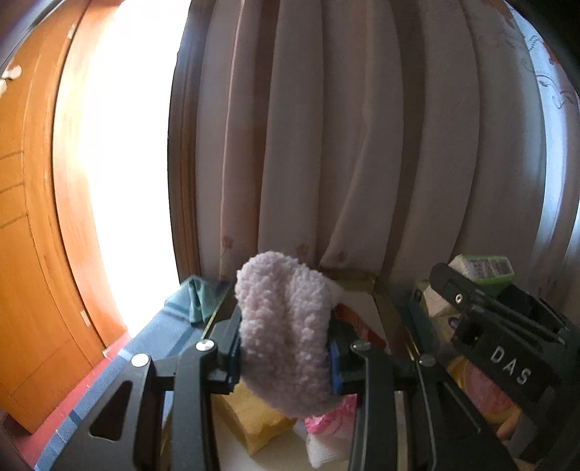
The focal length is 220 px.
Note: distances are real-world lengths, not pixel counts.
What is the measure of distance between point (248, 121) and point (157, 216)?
32.7 cm

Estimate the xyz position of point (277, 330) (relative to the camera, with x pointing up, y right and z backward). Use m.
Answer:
(-0.034, -0.003, -0.086)

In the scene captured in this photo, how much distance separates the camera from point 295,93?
0.198 meters

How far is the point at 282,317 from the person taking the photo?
0.300 ft

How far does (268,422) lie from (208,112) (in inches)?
14.66

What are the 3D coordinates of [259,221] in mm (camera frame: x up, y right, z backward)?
(33, -31, -279)

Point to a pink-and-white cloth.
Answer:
(326, 431)

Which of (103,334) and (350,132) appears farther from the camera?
(103,334)

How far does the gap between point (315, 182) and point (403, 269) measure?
17.3 centimetres

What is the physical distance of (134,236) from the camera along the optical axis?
0.537 meters

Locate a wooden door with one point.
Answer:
(33, 254)

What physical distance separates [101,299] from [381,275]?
3.828 ft

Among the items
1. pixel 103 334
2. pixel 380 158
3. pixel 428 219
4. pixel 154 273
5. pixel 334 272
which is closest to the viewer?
pixel 380 158

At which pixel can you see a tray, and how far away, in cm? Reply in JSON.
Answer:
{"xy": [363, 284], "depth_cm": 29.8}

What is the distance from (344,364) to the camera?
0.071 m

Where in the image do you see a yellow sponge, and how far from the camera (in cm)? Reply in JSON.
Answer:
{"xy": [254, 417], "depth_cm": 10.9}

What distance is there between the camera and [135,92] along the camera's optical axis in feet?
1.130

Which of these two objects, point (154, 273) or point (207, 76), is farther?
point (154, 273)

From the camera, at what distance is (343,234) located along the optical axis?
26.5 centimetres

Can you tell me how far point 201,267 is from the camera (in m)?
0.397

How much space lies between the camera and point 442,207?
0.741 feet
